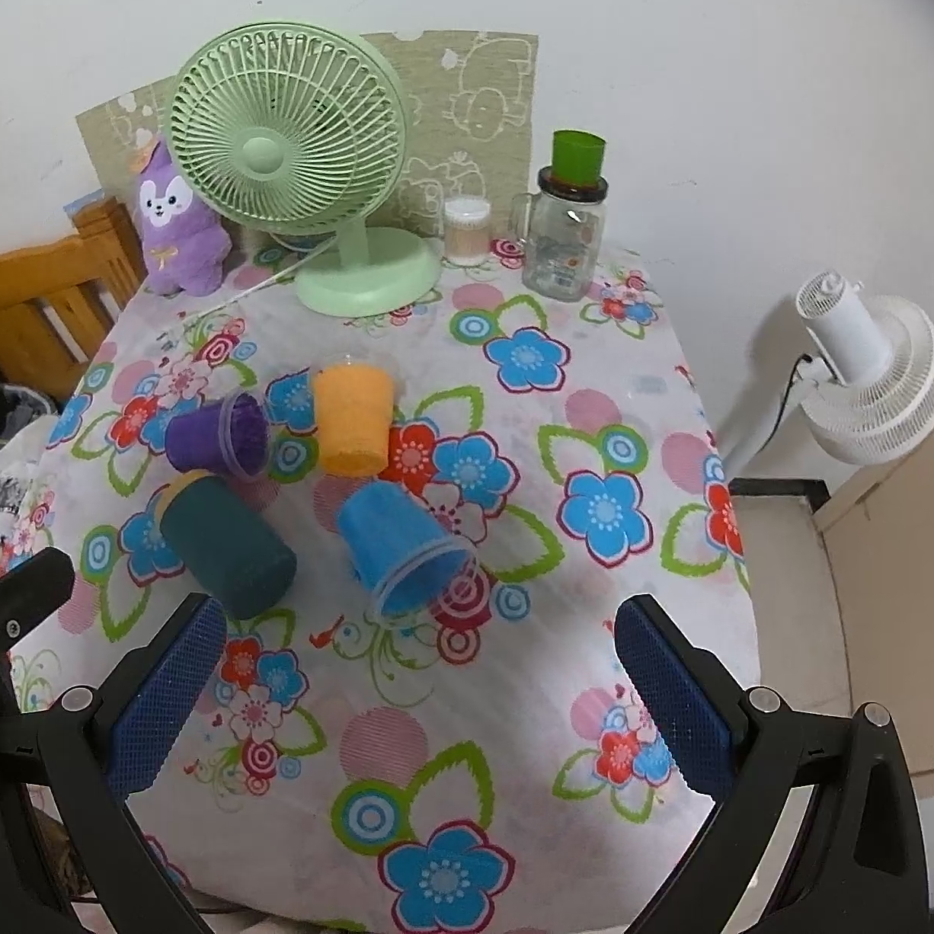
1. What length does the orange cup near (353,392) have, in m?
0.094
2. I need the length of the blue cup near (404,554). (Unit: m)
0.090
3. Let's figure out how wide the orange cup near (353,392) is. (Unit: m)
0.059
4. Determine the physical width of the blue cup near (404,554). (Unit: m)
0.062
